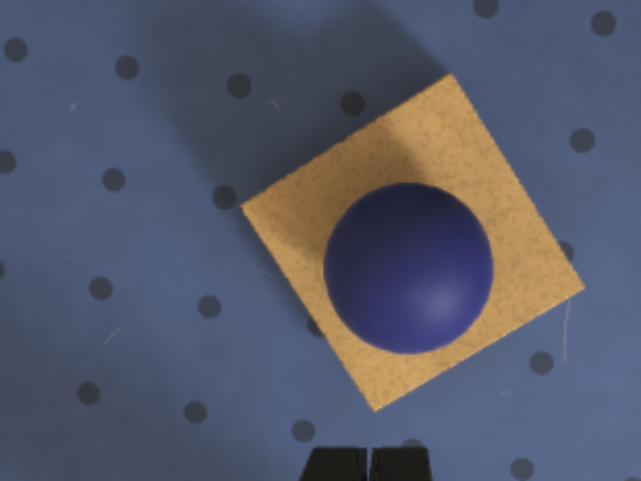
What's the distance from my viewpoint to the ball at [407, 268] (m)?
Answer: About 0.275 meters.
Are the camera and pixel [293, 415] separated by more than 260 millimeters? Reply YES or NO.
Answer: YES.
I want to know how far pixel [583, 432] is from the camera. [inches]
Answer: About 15.1 inches.
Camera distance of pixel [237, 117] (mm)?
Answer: About 378 millimeters.
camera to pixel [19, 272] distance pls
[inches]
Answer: About 16.2 inches.
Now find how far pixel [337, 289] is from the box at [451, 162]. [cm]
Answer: About 8.0 centimeters.
